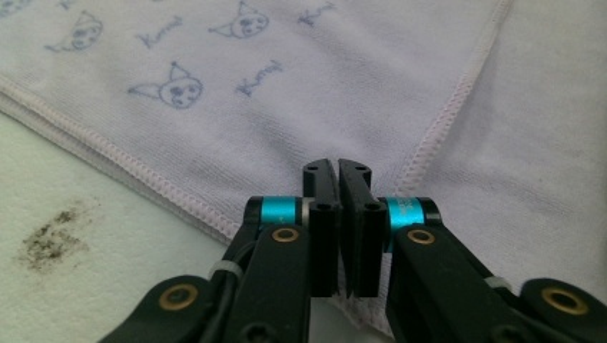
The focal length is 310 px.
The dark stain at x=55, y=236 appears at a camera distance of 11 cm.
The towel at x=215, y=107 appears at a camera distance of 14 cm.
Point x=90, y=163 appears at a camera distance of 13 cm.
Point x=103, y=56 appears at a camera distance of 15 cm.
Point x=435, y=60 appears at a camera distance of 17 cm.
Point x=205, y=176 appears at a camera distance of 11 cm.
